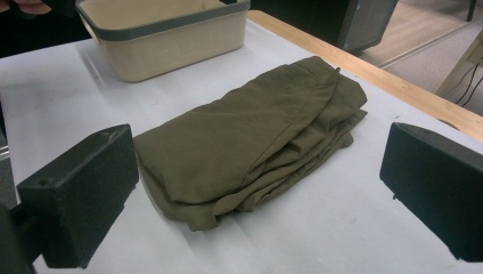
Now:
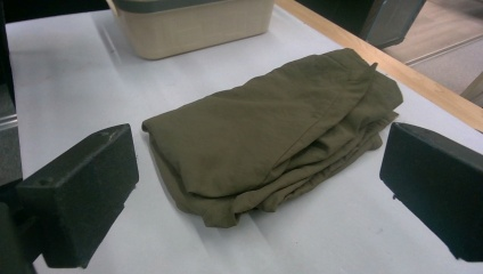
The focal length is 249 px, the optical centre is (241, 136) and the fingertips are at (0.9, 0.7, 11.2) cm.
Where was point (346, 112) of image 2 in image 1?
[315, 114]
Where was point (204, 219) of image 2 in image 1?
[189, 225]
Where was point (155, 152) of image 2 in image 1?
[142, 168]
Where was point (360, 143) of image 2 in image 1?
[332, 142]
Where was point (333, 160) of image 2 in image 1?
[306, 160]
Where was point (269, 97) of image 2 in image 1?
[245, 107]
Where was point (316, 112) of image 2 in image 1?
[287, 117]
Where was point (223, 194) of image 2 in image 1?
[205, 200]
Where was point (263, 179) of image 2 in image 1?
[241, 183]
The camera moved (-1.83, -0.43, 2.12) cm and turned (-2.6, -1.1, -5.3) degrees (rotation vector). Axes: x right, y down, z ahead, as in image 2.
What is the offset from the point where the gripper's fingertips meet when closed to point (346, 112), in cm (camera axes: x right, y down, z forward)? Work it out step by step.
In image 1: (315, 114)
Lens distortion: small
With the camera's turn undone = (315, 114) rotated by (2.6, 1.1, 5.3) degrees = (323, 110)
Disparity in x = 323 - 346 = -23 px
Pixels from centre = 323 - 241 = 82 px
Depth = (focal length * move right - pixels from centre * move ahead) / disparity = (249 * (-1.83) - 82 * 2.12) / (-23) = (-455.67 - 173.84) / (-23) = -629.51 / (-23) = 27.4 cm
Right of the camera ≈ 11.7 cm
Down from the camera ≈ -2.7 cm
From the fingertips = (right, down, depth) - fingertips = (11.7, -2.7, 27.4) - (0.9, 0.7, 11.2) = (10.8, -3.4, 16.2) cm
Between the fingers? no
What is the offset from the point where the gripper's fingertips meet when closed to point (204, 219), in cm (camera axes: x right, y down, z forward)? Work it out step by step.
In image 1: (189, 225)
Lens distortion: small
With the camera's turn undone = (189, 225) rotated by (2.6, 1.1, 5.3) degrees = (187, 207)
Disparity in x = 187 - 204 = -17 px
Pixels from centre = 187 - 241 = -54 px
Depth = (focal length * move right - pixels from centre * move ahead) / disparity = (249 * (-1.83) - (-54) * 2.12) / (-17) = (-455.67 - (-114.48)) / (-17) = -341.19 / (-17) = 20.1 cm
Right of the camera = (x - centre x) * depth / focal length = (204 - 241) * 20.1 / 249 = -3.0 cm
Down from the camera = (y - centre y) * depth / focal length = (219 - 136) * 20.1 / 249 = 6.7 cm
From the fingertips = (right, down, depth) - fingertips = (-3.0, 6.7, 20.1) - (0.9, 0.7, 11.2) = (-3.9, 6.0, 8.9) cm
Between the fingers? no
